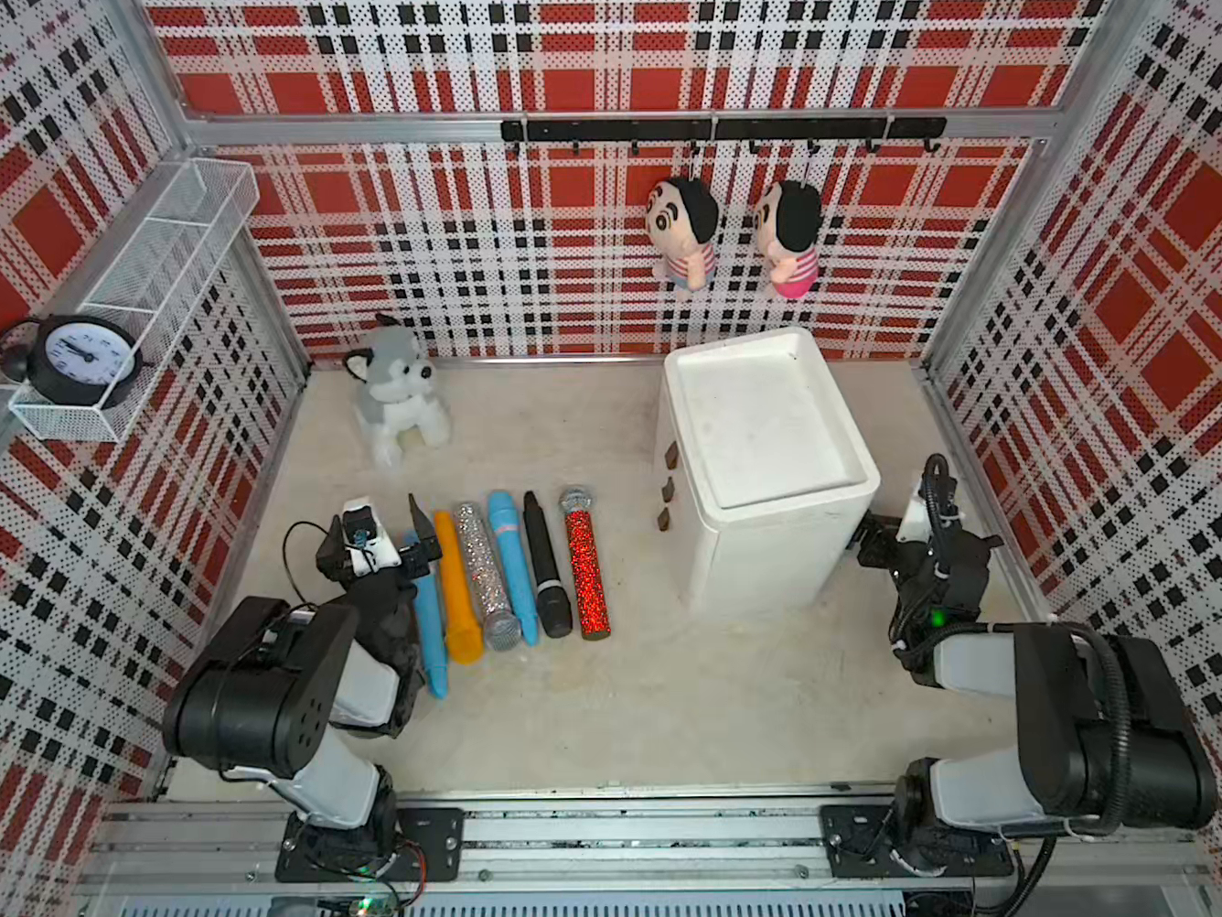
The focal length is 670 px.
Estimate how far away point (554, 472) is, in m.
1.082
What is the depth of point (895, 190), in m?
1.029
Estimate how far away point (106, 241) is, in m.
0.772
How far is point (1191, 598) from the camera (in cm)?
75.5
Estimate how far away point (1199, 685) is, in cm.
74.0
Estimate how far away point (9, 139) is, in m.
0.660
